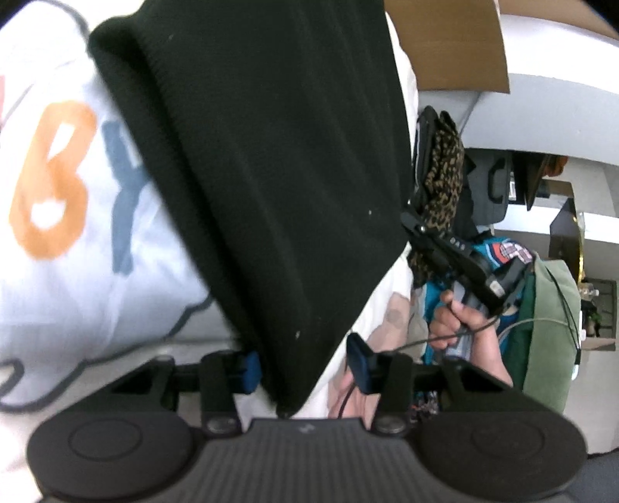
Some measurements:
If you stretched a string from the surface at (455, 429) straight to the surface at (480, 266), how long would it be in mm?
They're about 307 mm apart.
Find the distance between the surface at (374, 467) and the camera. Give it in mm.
Roughly 45 mm from the viewpoint.
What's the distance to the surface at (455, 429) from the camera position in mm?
Estimated at 53 mm.
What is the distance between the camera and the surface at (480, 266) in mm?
It's about 301 mm away.
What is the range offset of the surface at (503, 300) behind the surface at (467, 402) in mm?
Just about 232 mm.
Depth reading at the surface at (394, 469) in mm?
Depth: 44 mm.
